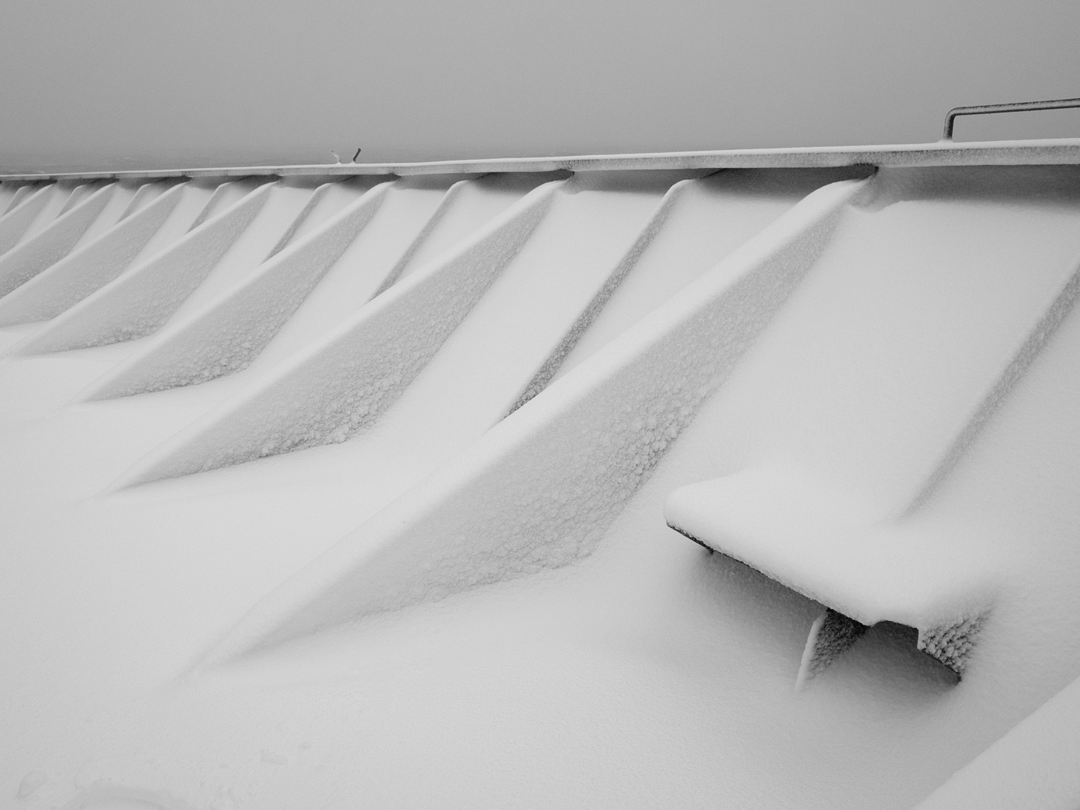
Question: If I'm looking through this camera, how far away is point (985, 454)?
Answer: ~1.382 meters

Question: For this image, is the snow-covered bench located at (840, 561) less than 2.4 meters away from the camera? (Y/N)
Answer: Y

